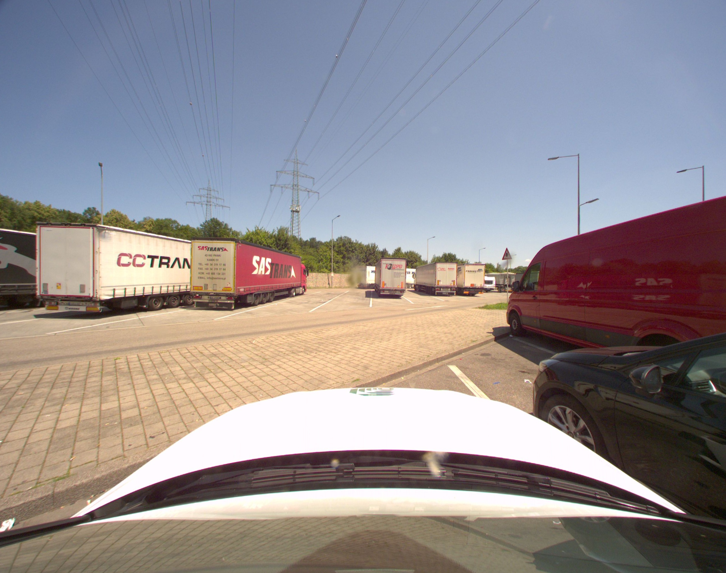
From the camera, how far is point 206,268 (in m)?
15.1

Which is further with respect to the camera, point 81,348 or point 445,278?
point 445,278

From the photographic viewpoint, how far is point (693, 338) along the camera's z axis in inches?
59.6

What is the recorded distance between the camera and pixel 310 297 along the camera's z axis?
86.5 feet

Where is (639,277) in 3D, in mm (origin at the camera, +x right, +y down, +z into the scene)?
(4035, -115, 4031)

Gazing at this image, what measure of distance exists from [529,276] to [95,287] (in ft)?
53.8

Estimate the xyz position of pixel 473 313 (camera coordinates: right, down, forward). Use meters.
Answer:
(4.96, 1.32, 12.82)

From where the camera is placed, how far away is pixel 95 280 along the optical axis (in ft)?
37.6

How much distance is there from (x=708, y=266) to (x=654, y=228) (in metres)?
0.91

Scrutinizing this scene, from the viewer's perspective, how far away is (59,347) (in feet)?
21.9

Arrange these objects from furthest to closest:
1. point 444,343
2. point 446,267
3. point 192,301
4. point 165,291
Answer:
1. point 446,267
2. point 192,301
3. point 165,291
4. point 444,343

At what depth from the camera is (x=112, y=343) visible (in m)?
7.11

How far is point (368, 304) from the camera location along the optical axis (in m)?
20.7

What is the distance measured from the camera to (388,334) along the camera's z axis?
7.58 meters

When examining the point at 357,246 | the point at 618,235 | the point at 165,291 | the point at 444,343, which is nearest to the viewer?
the point at 618,235

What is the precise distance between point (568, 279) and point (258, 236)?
4435cm

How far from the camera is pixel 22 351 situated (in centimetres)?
635

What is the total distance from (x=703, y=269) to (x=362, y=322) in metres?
7.74

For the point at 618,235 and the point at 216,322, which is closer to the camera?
the point at 618,235

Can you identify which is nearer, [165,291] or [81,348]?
[81,348]

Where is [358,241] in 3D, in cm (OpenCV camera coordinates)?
(-216, -971, 6186)

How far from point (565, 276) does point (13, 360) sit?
11.5 m

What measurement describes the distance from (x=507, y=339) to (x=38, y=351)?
11598 mm
